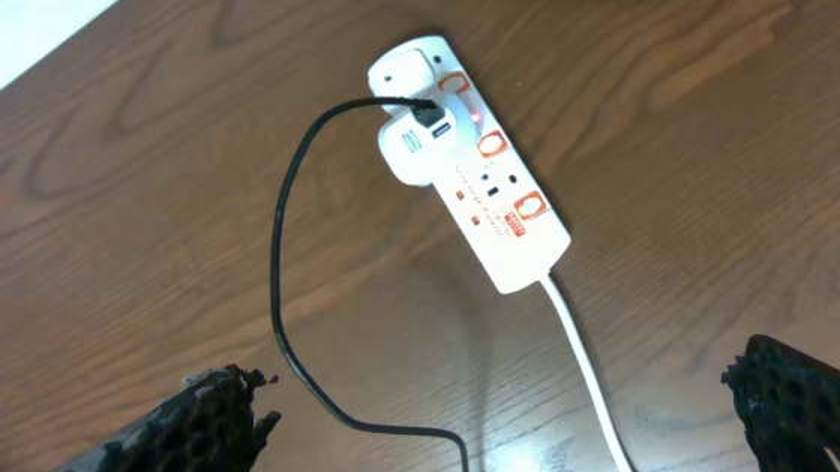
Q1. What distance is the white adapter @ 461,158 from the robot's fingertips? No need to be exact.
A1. 27 cm.

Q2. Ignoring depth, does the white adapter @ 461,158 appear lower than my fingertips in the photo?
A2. No.

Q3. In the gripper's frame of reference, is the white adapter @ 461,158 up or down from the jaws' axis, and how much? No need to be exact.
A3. Down 4 cm.

